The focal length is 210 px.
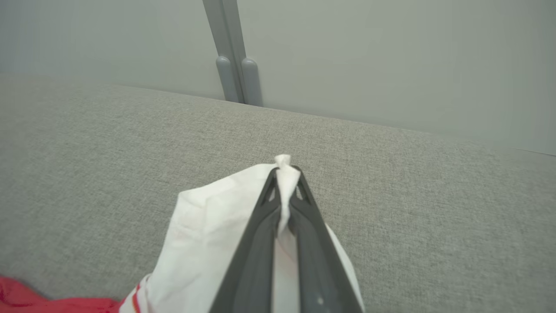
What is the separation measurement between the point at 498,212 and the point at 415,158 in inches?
2.91

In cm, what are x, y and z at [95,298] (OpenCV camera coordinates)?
(-11.1, 8.7, 12.5)

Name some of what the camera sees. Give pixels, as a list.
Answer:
- white sleeve (204, 235)
- grey post (232, 65)
- pale wall (390, 65)

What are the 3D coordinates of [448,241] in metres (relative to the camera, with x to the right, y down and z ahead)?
(0.122, 0.060, 0.149)

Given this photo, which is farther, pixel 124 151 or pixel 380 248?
pixel 124 151

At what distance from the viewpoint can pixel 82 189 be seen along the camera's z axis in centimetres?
17.2

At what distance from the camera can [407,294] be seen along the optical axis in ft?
0.422

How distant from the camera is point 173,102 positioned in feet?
0.836

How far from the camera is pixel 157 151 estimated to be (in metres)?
0.199

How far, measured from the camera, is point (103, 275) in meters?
0.133

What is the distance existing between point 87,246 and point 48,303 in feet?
0.121

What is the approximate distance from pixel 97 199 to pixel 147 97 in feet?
0.483

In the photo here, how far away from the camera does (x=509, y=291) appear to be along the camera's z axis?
5.05 inches

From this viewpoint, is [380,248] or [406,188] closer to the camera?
[380,248]

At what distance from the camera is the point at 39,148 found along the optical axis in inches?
7.92

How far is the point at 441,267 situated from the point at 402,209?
43 mm

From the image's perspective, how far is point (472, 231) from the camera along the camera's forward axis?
0.504ft
